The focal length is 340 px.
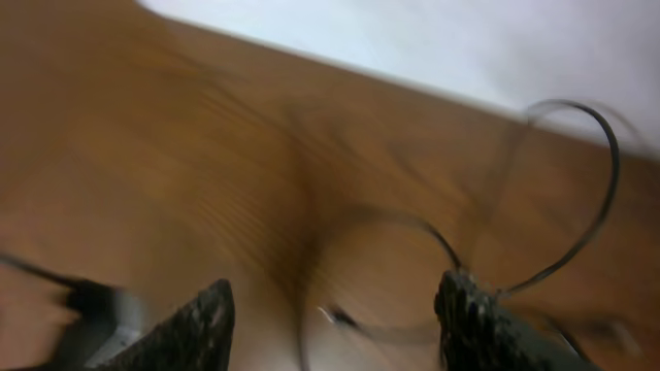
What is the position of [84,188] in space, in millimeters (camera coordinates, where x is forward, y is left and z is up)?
(655, 480, -8)

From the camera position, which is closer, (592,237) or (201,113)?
(592,237)

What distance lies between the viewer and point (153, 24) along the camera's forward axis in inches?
30.43

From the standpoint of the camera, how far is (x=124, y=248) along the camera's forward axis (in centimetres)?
56.8

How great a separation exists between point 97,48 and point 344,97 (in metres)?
0.690

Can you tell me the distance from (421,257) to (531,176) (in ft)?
0.536

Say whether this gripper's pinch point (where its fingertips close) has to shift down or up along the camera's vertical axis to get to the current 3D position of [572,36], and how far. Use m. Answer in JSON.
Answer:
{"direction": "up", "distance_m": 0.166}

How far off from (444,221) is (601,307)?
6.82 inches

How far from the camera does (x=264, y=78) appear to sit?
0.596 meters

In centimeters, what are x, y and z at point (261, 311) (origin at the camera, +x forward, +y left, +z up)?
(45.1, 8.8, -17.3)

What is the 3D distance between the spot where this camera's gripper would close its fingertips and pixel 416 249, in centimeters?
34.0

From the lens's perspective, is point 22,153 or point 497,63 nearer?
point 497,63

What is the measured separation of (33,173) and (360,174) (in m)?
0.734

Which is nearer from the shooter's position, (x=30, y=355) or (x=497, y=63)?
(x=497, y=63)

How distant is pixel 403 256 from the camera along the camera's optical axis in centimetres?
41.5

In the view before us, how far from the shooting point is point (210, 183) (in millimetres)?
555

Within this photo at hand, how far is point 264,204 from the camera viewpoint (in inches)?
19.95

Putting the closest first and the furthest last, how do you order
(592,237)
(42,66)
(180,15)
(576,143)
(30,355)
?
(592,237) < (576,143) < (30,355) < (180,15) < (42,66)

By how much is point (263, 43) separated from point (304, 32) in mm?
134

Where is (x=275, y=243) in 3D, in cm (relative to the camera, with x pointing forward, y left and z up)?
(47.9, 7.3, -8.5)

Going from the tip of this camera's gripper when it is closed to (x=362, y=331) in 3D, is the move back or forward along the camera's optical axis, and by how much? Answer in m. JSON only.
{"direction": "forward", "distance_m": 0.307}

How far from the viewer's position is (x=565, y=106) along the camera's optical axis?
0.369 meters

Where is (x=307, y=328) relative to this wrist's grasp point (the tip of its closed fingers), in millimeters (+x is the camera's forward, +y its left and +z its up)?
(329, 24, -149)

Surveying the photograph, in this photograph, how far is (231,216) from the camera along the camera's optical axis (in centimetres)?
51.8

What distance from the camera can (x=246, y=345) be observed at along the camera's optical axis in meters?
0.442

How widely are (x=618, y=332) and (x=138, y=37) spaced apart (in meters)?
0.982

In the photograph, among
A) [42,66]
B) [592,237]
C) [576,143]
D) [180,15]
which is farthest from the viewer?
[42,66]
